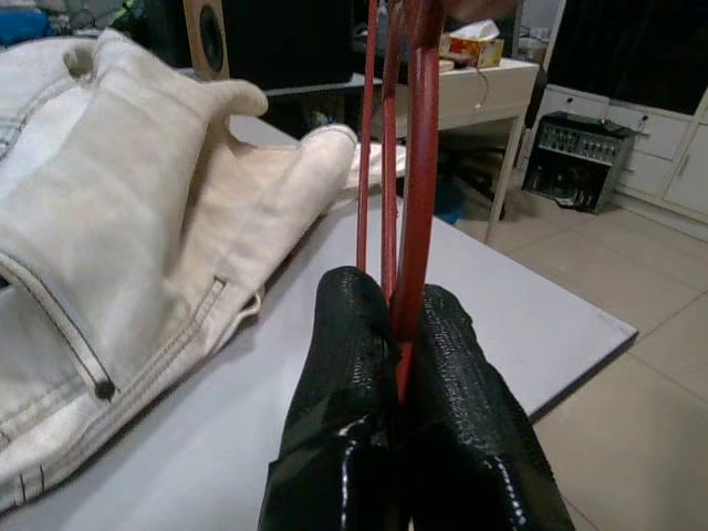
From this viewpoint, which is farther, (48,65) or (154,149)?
(48,65)

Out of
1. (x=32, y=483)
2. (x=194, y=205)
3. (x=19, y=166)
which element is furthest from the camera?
(x=194, y=205)

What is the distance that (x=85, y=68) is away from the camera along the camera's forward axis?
34.9 cm

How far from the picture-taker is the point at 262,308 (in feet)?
1.021

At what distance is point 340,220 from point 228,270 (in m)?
0.154

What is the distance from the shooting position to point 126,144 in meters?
0.258

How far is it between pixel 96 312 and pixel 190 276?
0.064 m

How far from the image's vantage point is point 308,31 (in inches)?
32.52

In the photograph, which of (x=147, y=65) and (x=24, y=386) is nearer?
(x=24, y=386)

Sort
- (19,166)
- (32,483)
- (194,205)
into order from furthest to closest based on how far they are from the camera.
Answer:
(194,205), (19,166), (32,483)

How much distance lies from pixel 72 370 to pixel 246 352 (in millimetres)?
93

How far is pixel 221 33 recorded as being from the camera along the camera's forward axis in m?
0.773

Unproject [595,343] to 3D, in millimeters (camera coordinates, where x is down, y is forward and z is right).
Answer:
(53, 295, 159)

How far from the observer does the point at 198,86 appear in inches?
13.17

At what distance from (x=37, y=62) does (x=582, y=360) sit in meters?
0.451

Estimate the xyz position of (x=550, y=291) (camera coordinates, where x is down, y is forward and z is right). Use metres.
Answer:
(0.022, 0.341, 0.149)

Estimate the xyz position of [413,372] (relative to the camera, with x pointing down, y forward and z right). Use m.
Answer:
(0.017, 0.070, 0.009)

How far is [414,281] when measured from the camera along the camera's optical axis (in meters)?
0.070

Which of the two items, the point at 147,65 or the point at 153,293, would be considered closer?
the point at 153,293

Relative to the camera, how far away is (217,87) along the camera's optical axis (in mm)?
355

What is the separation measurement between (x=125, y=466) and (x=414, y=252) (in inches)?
8.03

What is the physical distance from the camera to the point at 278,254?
0.315 meters
